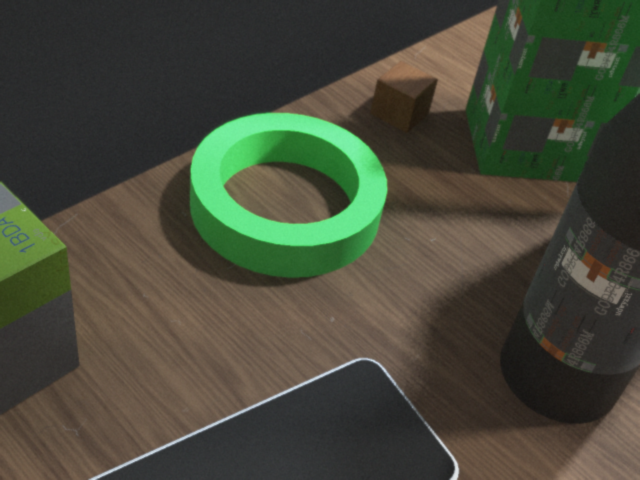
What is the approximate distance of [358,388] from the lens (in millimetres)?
406

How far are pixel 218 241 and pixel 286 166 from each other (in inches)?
3.22

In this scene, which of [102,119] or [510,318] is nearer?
[510,318]

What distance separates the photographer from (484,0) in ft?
6.836

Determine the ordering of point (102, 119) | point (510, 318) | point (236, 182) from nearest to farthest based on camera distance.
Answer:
point (510, 318), point (236, 182), point (102, 119)

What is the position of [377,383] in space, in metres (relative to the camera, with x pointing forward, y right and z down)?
(0.409, 0.027, 0.066)

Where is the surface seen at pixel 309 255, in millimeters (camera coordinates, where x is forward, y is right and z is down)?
(448, -5, 8)

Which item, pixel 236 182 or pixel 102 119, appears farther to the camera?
pixel 102 119

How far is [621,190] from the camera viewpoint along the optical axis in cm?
32.8

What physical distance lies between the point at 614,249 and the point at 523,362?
0.090 m

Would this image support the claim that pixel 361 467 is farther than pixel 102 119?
No

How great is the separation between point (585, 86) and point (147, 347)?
27.6cm

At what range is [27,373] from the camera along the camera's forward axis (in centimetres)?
37.8

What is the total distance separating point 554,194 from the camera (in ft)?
1.747

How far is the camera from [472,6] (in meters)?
2.057

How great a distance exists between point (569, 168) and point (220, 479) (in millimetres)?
292

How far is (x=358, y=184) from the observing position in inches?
19.05

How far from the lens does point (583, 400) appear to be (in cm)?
40.3

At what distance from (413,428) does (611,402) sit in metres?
0.097

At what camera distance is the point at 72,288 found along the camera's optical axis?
435 millimetres

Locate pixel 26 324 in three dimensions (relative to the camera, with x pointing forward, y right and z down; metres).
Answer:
(0.358, -0.119, 0.034)

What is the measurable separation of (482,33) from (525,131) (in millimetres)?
163

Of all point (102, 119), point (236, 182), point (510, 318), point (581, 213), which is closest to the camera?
point (581, 213)
